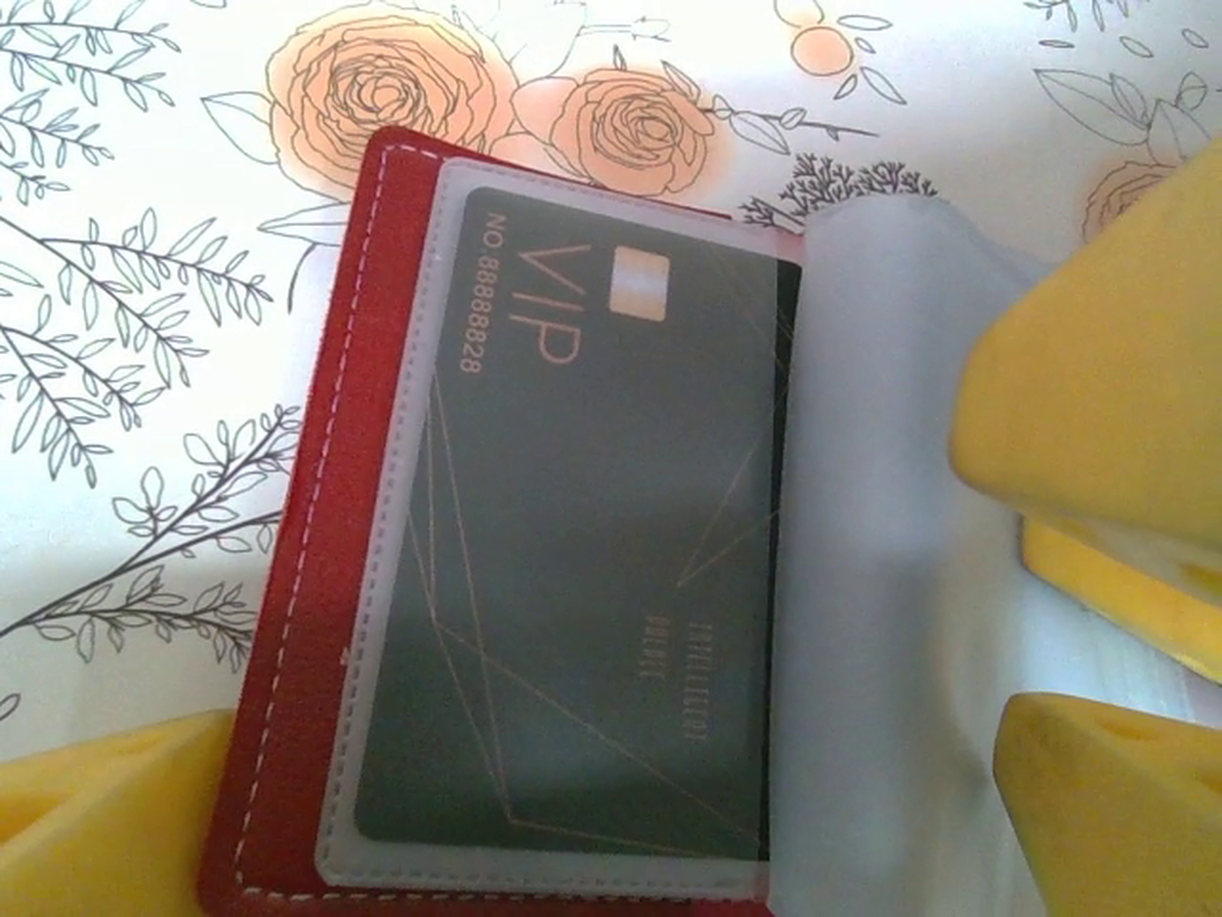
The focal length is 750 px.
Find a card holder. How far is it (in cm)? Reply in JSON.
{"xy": [277, 858], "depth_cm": 8.5}
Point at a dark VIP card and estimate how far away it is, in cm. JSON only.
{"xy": [569, 702], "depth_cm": 9.6}
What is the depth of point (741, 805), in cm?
9.7
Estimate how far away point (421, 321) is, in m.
0.104
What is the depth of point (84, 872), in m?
0.065
